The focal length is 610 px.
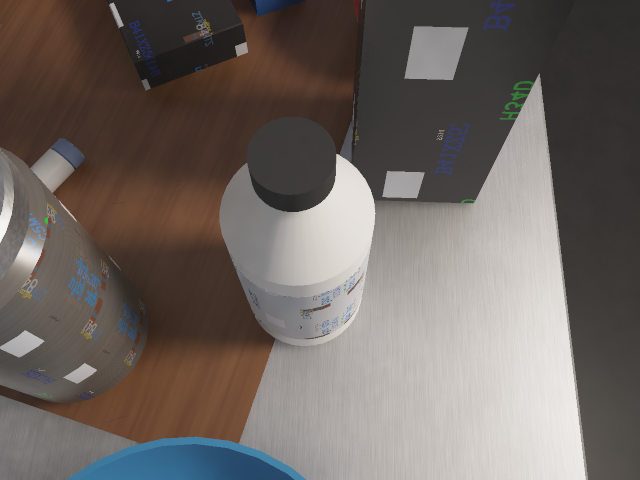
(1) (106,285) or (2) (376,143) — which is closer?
(1) (106,285)

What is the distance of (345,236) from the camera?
22.8 cm

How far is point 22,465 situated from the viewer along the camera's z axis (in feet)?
0.997

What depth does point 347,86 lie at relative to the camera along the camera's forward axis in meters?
0.389

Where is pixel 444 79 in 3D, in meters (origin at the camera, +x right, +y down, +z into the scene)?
(0.051, -0.066, 0.252)

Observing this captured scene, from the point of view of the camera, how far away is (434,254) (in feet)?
1.133

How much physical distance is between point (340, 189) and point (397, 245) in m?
0.132

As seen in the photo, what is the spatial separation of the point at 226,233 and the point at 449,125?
0.387ft

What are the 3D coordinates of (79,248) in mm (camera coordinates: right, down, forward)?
(-93, 3, 235)

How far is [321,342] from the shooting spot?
32.3cm

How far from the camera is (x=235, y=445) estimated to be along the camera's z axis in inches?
10.25

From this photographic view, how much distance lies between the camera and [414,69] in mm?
247

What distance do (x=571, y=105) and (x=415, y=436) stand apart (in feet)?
4.337

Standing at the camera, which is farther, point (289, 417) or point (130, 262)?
point (130, 262)

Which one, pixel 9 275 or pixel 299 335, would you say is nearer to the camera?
pixel 9 275

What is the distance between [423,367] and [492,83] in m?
0.149

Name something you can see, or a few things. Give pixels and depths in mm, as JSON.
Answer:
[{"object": "bottle", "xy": [299, 232], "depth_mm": 218}]

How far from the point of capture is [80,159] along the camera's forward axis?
360 mm
